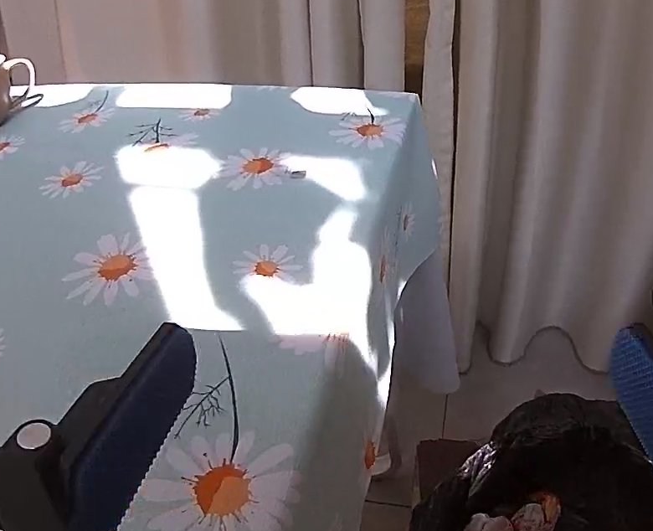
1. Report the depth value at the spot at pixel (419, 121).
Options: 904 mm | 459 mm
459 mm
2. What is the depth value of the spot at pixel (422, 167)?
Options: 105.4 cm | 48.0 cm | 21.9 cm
48.0 cm
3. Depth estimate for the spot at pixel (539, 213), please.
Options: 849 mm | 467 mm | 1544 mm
849 mm
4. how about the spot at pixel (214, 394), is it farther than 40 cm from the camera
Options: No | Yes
No
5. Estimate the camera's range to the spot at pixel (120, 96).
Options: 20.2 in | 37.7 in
20.2 in
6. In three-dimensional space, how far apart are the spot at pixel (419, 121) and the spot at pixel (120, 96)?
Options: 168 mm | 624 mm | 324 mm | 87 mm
324 mm
